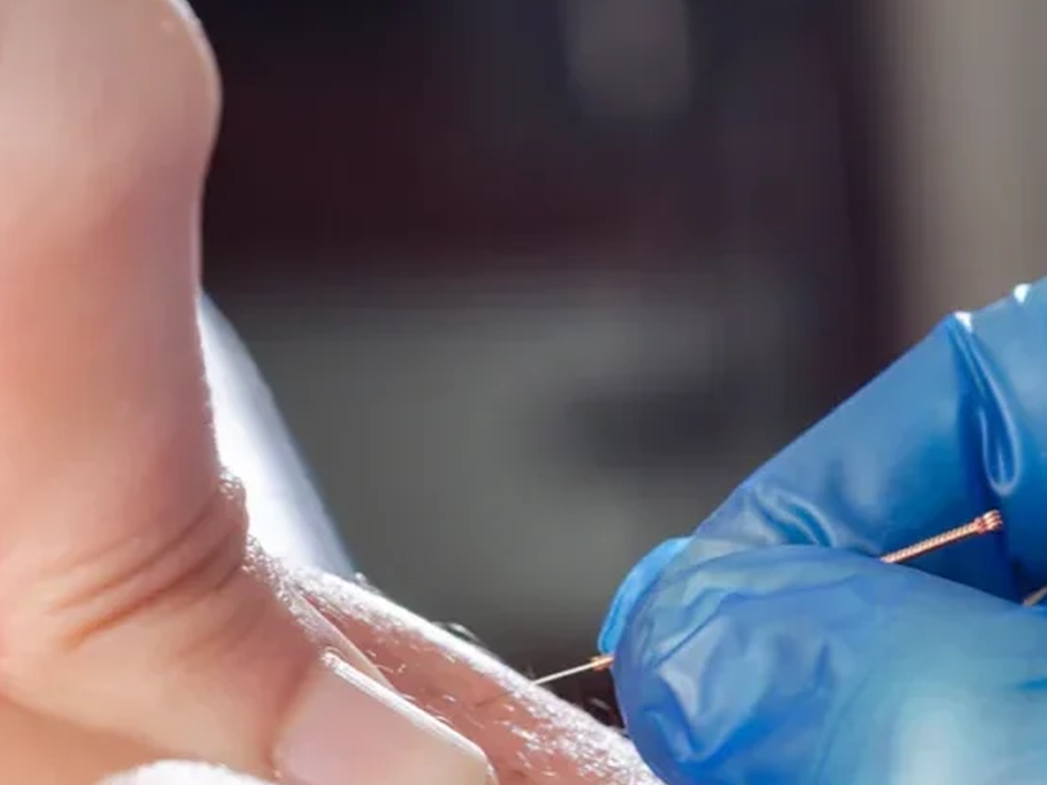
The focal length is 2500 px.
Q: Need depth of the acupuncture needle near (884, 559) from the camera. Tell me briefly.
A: Maybe 172 mm.
